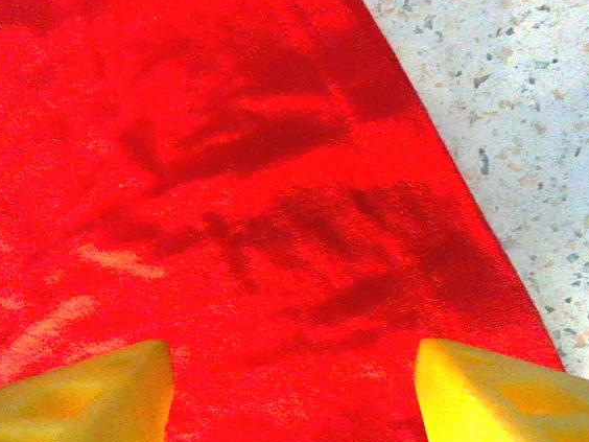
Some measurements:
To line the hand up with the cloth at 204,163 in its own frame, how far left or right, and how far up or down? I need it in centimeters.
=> Left 2.9 cm; up 2.6 cm.
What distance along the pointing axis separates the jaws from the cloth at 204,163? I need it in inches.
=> ~2.3 in.
